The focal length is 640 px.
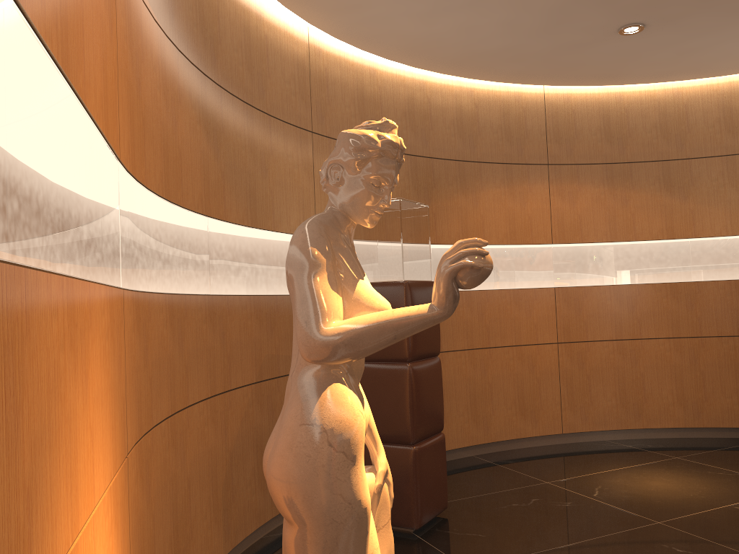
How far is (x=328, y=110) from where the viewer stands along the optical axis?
469cm

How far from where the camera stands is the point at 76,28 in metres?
1.41

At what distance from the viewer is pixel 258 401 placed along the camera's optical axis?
3.76m

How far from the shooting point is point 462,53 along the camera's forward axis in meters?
5.05

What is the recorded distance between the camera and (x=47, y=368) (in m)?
1.08

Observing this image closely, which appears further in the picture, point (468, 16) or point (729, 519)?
point (468, 16)

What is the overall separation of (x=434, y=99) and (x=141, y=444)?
4.17 meters

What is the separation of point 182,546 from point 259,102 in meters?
2.55

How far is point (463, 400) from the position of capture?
5523 millimetres

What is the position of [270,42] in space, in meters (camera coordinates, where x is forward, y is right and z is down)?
(4.14, -0.64, -1.52)

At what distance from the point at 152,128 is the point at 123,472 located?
4.52ft

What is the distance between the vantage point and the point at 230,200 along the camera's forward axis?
3572 millimetres

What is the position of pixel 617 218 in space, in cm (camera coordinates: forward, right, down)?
(602, 233, -55)

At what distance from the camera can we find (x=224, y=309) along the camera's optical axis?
3.43 metres

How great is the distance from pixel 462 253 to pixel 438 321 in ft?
0.52

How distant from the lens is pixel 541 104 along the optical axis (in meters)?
5.99

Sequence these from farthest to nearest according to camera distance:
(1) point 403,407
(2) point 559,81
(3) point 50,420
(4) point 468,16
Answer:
(2) point 559,81 → (4) point 468,16 → (1) point 403,407 → (3) point 50,420

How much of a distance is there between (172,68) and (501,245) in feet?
11.9

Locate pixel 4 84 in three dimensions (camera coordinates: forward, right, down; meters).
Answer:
(0.92, -0.52, -0.28)

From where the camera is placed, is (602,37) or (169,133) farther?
(602,37)

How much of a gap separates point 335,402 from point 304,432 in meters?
0.09

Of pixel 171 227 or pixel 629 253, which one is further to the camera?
pixel 629 253

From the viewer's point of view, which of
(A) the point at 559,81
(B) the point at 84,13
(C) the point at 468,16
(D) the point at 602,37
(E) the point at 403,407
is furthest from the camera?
(A) the point at 559,81
